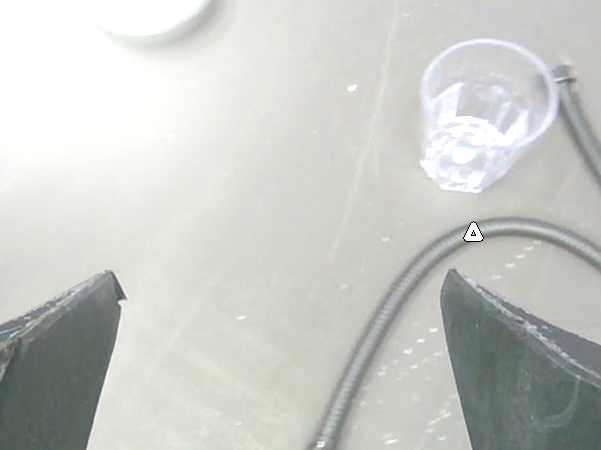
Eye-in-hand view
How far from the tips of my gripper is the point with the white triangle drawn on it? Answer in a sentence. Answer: The distance from the fingertips to the point with the white triangle drawn on it is 28.6 cm.
